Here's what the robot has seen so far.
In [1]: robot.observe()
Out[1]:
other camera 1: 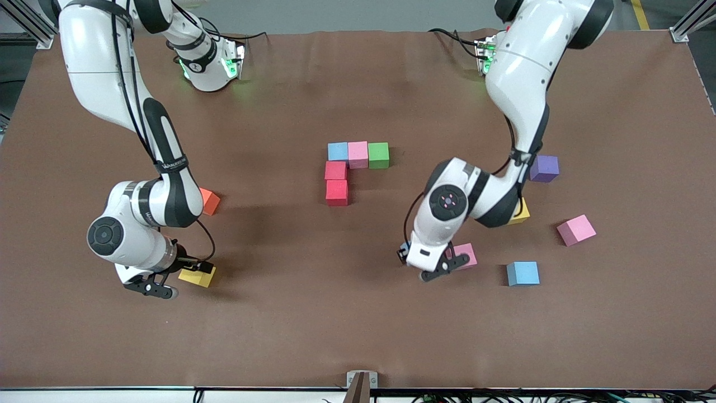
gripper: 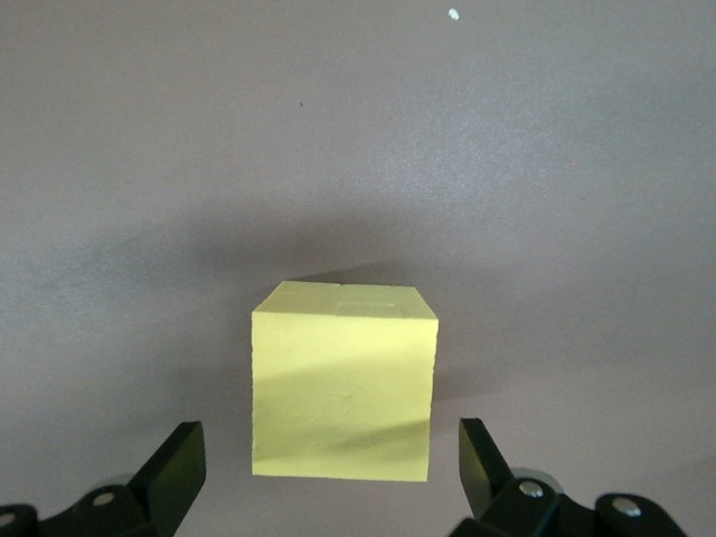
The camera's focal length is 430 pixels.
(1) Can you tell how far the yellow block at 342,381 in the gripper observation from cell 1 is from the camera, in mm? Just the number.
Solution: 146
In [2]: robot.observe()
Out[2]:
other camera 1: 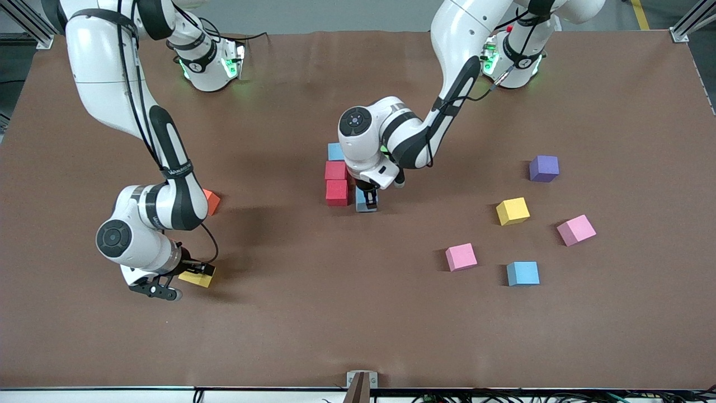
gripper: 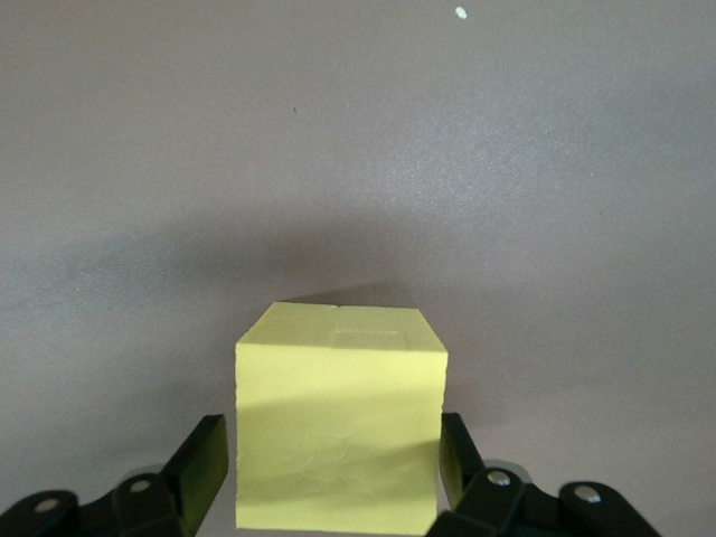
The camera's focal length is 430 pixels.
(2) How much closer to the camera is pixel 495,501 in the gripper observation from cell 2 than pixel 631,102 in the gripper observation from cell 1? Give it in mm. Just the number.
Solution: 90
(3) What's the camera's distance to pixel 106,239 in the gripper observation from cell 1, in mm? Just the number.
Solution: 199
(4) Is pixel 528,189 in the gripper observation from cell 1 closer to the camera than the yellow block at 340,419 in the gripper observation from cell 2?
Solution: no
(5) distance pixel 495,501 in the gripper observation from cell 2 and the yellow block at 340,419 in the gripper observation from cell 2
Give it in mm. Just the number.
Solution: 48
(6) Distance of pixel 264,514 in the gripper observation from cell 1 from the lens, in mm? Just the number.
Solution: 218
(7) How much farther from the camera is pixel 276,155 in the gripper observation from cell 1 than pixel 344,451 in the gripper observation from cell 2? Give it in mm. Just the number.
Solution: 65
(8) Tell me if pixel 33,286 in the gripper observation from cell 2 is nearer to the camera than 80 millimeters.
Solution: no
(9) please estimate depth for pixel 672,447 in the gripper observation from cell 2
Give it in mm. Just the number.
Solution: 192
